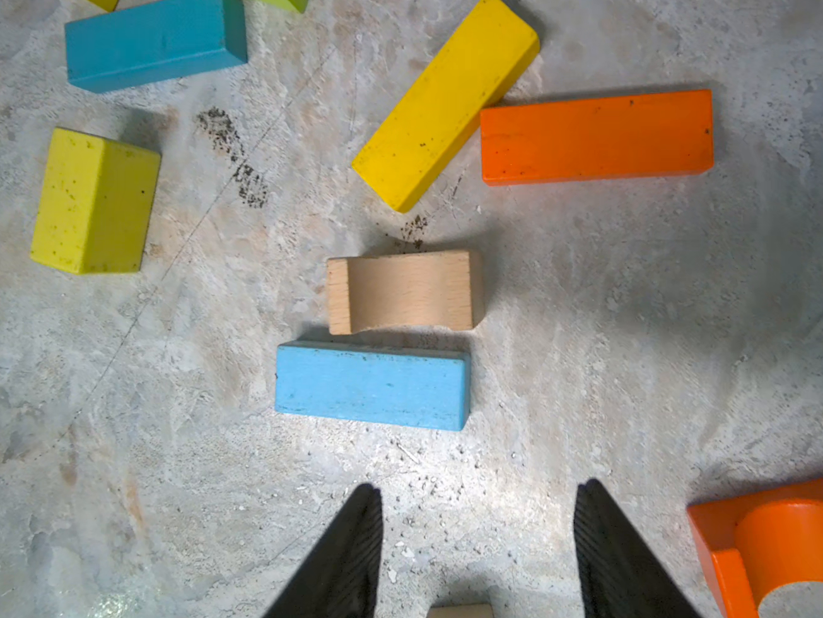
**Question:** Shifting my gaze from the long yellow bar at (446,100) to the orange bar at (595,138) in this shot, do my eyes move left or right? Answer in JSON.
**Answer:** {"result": "right"}

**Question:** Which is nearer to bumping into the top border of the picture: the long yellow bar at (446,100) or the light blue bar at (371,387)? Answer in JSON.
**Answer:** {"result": "the long yellow bar"}

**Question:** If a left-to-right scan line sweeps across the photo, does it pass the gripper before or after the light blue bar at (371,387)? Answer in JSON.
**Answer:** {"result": "after"}

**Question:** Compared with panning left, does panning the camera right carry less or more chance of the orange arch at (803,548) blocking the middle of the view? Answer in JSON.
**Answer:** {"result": "more"}

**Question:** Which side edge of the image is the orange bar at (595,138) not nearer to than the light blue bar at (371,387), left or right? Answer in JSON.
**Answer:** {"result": "left"}

